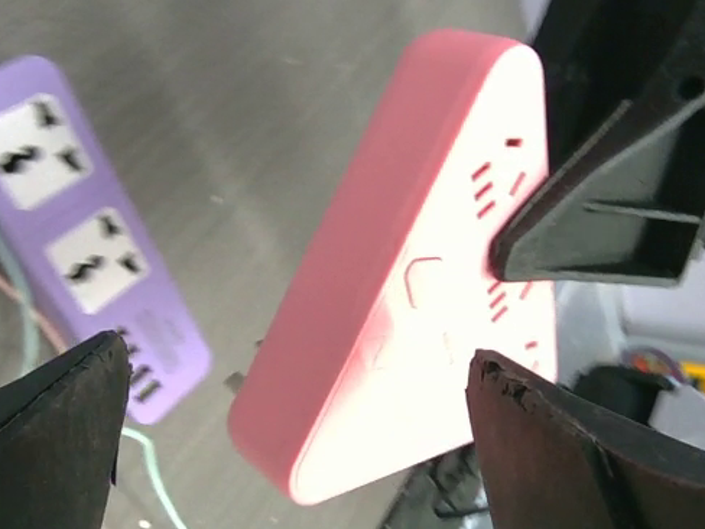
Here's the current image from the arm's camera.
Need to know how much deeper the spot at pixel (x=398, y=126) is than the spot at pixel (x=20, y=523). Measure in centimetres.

7.7

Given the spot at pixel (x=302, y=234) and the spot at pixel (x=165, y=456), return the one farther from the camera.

spot at pixel (x=302, y=234)

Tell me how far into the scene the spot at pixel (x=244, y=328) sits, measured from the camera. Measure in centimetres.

35.5

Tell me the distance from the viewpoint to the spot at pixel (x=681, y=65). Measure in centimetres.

19.7

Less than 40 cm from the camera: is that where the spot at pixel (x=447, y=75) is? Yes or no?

Yes.

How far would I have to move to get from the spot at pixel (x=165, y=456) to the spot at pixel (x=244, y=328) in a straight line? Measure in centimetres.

8.1

